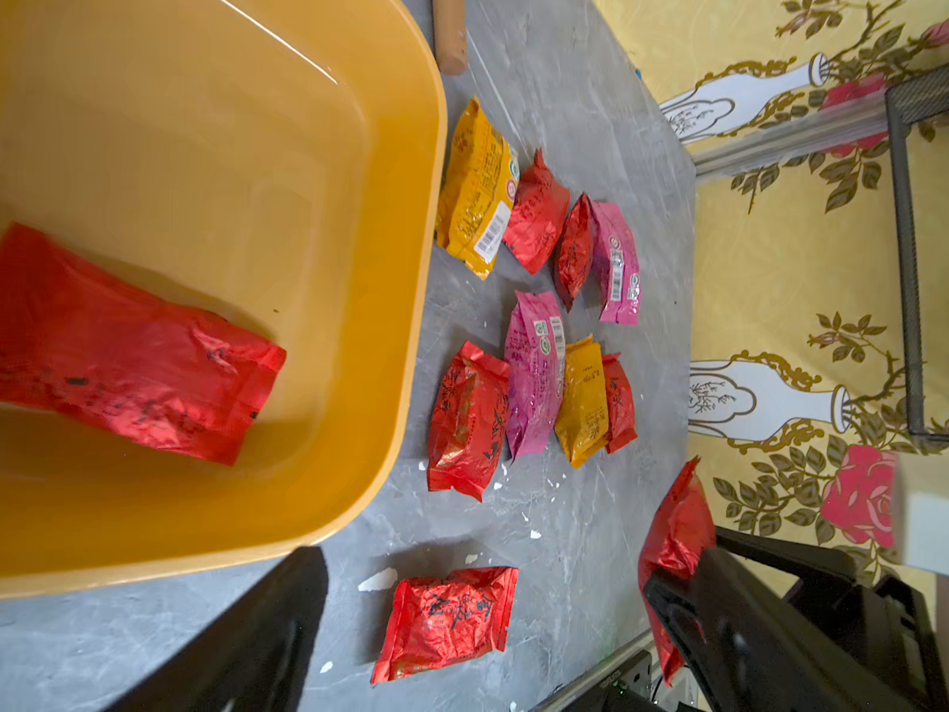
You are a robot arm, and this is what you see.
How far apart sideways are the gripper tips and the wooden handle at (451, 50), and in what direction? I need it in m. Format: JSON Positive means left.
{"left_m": 0.036}

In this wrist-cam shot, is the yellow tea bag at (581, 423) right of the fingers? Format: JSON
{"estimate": true}

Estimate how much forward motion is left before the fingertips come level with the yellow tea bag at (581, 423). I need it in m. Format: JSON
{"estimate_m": 0.237}

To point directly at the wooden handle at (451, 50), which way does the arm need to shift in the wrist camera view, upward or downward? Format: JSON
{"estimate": "up"}

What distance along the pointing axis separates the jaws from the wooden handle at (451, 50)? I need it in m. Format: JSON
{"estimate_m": 0.278}

